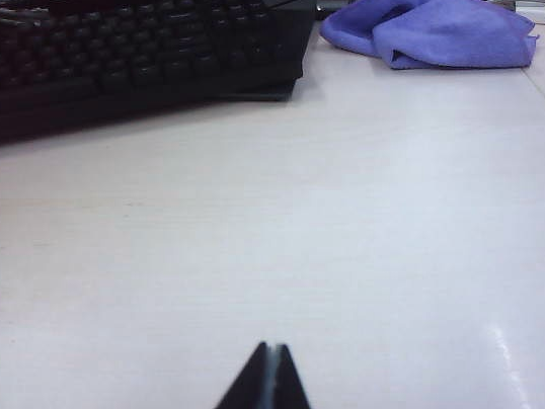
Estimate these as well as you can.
If you faced the camera, which of your ears, right or left, would be farther from the rag near (431, 19)? right
Is the black keyboard near (127, 55) farther from the left or right edge of the photo? right
